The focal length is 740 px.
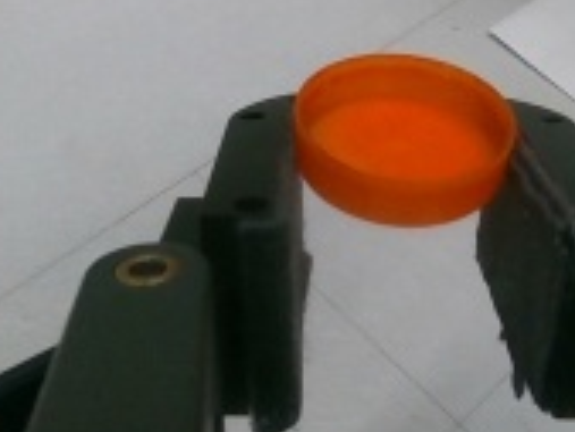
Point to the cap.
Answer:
(406, 137)

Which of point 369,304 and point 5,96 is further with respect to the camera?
point 5,96

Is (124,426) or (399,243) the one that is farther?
(399,243)

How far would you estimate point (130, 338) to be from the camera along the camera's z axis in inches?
2.71

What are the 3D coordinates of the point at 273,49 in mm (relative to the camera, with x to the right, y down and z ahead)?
(-4, -50, 222)

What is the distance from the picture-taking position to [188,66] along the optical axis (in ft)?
0.719

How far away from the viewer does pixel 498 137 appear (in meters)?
0.105

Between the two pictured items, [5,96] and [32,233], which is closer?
[32,233]

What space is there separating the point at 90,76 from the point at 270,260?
0.502ft

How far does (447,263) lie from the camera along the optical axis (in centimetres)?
17.8

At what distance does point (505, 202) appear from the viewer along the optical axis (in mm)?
100

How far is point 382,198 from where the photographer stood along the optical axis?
9.6 cm

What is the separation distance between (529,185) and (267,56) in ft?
0.458

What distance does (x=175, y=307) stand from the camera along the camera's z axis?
73 mm

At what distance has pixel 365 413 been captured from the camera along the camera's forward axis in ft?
0.514

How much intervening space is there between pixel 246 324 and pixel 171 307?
0.014 meters

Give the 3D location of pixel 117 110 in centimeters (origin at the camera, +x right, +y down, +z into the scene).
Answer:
(-4.7, -2.9, 21.0)

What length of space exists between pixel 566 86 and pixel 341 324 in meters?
0.102
